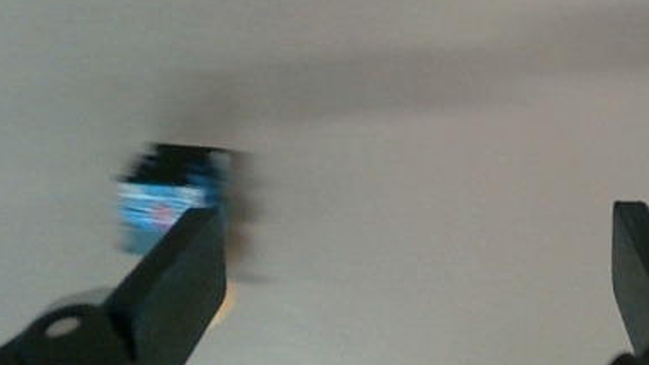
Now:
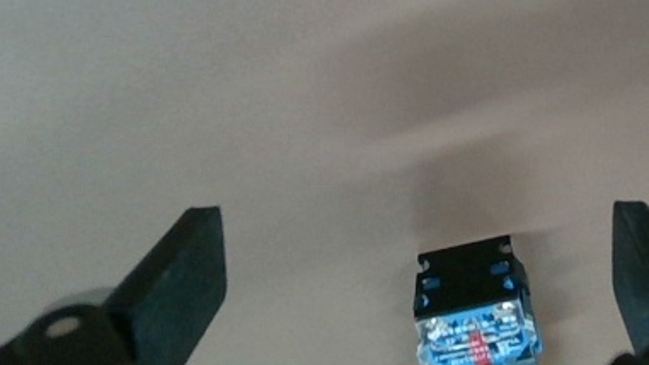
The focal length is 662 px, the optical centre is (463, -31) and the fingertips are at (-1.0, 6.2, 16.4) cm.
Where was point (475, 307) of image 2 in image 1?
[166, 186]
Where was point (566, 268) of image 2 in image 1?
[262, 184]
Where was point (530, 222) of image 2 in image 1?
[242, 144]
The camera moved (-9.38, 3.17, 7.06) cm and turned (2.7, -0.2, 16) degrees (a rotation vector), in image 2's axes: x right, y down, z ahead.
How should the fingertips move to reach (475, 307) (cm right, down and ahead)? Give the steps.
In image 1: (166, 186)
Lens distortion: small
Without the rotation = (166, 186) rotated by (-2.7, 0.2, -16) degrees = (240, 296)
Disparity in x = 240 − 475 = -235 px
Pixels from centre = 240 − 463 = -223 px
Depth = (focal length × move right − pixels from centre × move ahead) / disparity = (662 × (-9.38) − (-223) × 7.06) / (-235) = (-6209.56 − (-1574.38)) / (-235) = -4635.18 / (-235) = 19.7 cm
Right of the camera = (x − centre x) × depth / focal length = (475 − 463) × 19.7 / 662 = 0.4 cm
Down from the camera = (y − centre y) × depth / focal length = (307 − (-31)) × 19.7 / 662 = 10.1 cm
From the fingertips = (right, down, depth) − fingertips = (0.4, 10.1, 19.7) − (-1.0, 6.2, 16.4) = (1.4, 3.9, 3.3) cm
Between the fingers? no
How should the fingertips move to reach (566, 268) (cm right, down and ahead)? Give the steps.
In image 1: (262, 184)
Lens distortion: small
Without the rotation = (262, 184) rotated by (-2.7, 0.2, -16) degrees = (333, 266)
Disparity in x = 333 − 566 = -233 px
Pixels from centre = 333 − 463 = -130 px
Depth = (focal length × move right − pixels from centre × move ahead) / disparity = (662 × (-9.38) − (-130) × 7.06) / (-233) = (-6209.56 − (-917.8)) / (-233) = -5291.76 / (-233) = 22.7 cm
Right of the camera = (x − centre x) × depth / focal length = (566 − 463) × 22.7 / 662 = 3.5 cm
Down from the camera = (y − centre y) × depth / focal length = (268 − (-31)) × 22.7 / 662 = 10.3 cm
From the fingertips = (right, down, depth) − fingertips = (3.5, 10.3, 22.7) − (-1.0, 6.2, 16.4) = (4.5, 4.1, 6.3) cm
Between the fingers? no
